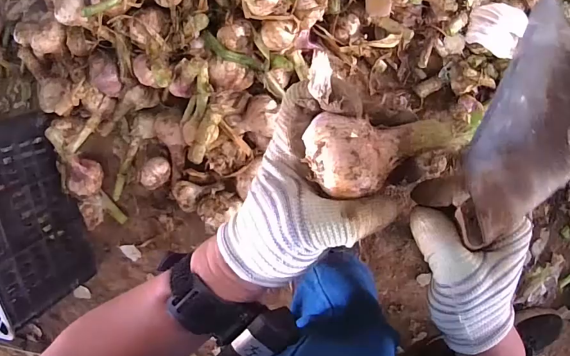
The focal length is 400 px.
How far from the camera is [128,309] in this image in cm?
26.8

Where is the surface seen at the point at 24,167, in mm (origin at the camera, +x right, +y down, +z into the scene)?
(-366, -6, 472)

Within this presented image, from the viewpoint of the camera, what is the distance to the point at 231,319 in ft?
0.862

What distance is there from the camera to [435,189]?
22.8 cm

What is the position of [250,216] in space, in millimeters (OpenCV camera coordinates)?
(-20, 23, 237)

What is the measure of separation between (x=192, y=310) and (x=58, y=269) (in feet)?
1.285

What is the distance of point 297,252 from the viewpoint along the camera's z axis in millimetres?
214

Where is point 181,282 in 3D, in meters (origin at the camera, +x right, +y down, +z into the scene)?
(-0.068, 0.073, 0.257)

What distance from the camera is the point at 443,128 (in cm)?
21.5

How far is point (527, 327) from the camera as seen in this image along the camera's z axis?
1.744 feet

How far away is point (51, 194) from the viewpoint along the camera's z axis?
53.2 centimetres

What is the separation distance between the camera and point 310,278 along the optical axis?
1.353ft

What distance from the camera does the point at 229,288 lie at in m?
0.255
